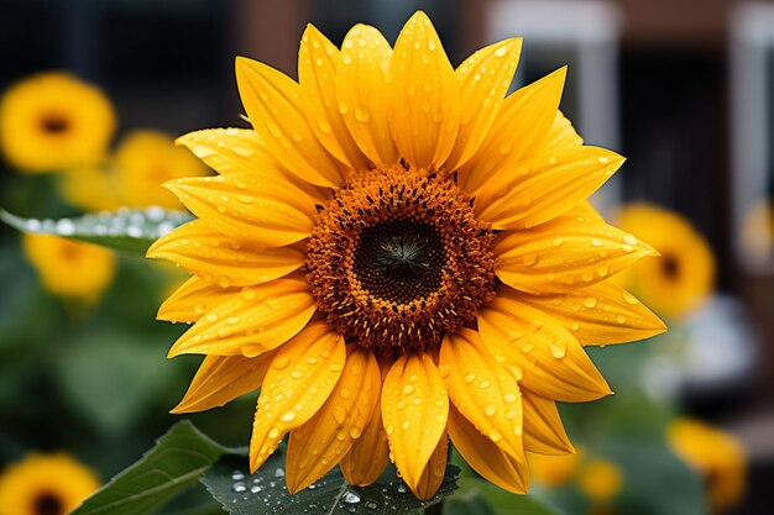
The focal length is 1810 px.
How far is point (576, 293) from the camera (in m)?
0.472
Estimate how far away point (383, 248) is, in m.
0.527
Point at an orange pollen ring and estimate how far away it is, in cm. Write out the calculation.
Pixel: (399, 259)
Endpoints: (306, 267), (491, 252)
Apparent size = √((491 - 306)² + (267 - 252)²) = 186 px
True size ≈ 5.2 cm
Depth = focal length × true size / apparent size = 1810 × 5.2 / 186 = 50.6 cm
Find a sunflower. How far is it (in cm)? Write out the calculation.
Pixel: (401, 263)
Endpoints: (238, 82), (571, 448)
Apparent size = √((571 - 238)² + (448 - 82)²) = 495 px
True size ≈ 13.2 cm
Depth = focal length × true size / apparent size = 1810 × 13.2 / 495 = 48.3 cm
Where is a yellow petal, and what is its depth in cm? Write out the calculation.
Pixel: (564, 255)
Endpoints: (497, 262), (652, 248)
Apparent size = √((652 - 497)² + (262 - 248)²) = 156 px
True size ≈ 4.1 cm
Depth = focal length × true size / apparent size = 1810 × 4.1 / 156 = 47.6 cm
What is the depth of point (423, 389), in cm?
46.8
